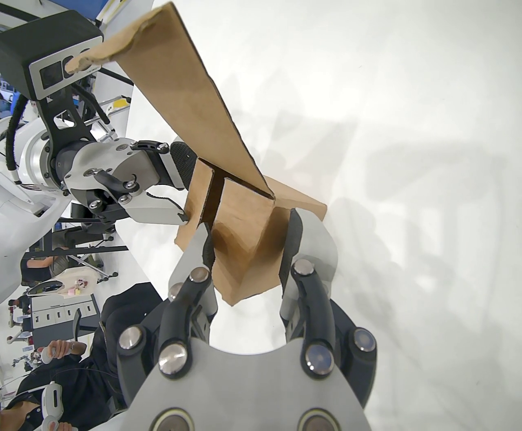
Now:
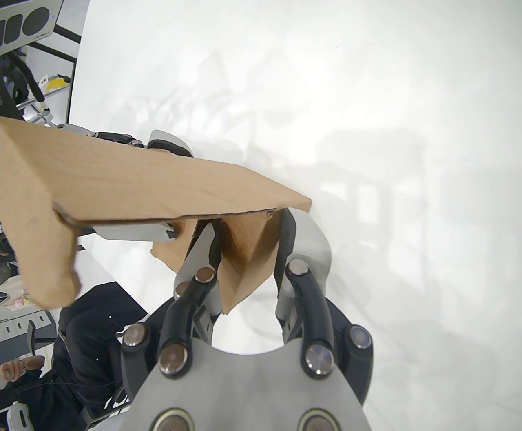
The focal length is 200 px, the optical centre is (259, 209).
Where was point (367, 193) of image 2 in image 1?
[388, 204]
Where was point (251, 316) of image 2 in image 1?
[263, 327]
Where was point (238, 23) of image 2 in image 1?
[264, 40]
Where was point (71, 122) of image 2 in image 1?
[124, 135]
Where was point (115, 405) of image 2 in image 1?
hidden
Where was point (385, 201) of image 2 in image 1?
[409, 213]
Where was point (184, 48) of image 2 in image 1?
[216, 67]
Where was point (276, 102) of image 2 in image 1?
[296, 112]
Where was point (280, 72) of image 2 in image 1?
[301, 83]
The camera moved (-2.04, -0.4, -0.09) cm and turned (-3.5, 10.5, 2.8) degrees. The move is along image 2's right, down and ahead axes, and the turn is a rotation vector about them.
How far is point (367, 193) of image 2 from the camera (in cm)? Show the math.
Match in image 1: (388, 204)
Lens distortion: small
Without the rotation = (388, 204) rotated by (3.5, -10.5, -2.8) degrees = (341, 188)
Parallax in x = 341 − 367 = -26 px
Pixels from centre = 341 − 259 = 82 px
Depth = (focal length × move right − pixels from centre × move ahead) / parallax = (200 × (-2.04) − 82 × (-0.09)) / (-26) = (-408 − (-7.38)) / (-26) = -400.62 / (-26) = 15.4 cm
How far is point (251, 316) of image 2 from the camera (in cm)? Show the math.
Match in image 1: (263, 327)
Lens distortion: small
Without the rotation = (263, 327) rotated by (3.5, -10.5, -2.8) degrees = (232, 313)
Parallax in x = 232 − 251 = -19 px
Pixels from centre = 232 − 259 = -27 px
Depth = (focal length × move right − pixels from centre × move ahead) / parallax = (200 × (-2.04) − (-27) × (-0.09)) / (-19) = (-408 − 2.43) / (-19) = -410.43 / (-19) = 21.6 cm
